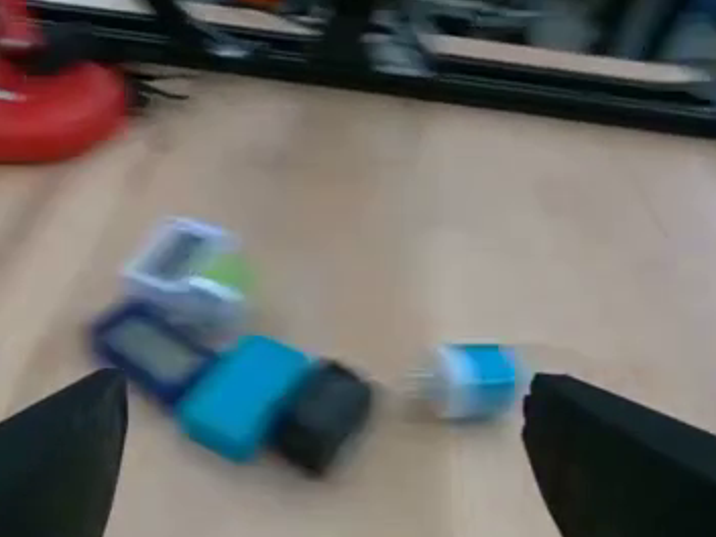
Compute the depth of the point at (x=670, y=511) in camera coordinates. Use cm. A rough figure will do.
8 centimeters from the camera.

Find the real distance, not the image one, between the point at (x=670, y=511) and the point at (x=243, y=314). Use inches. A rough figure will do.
My estimate is 11 inches.

